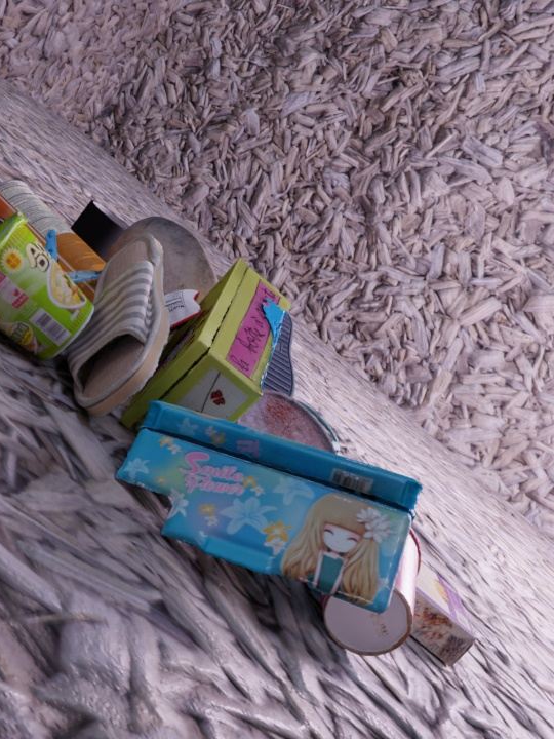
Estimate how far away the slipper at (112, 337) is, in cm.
88.6
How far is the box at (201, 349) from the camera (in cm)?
93.0
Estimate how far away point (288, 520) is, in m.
0.703
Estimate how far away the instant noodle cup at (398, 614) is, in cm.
79.5
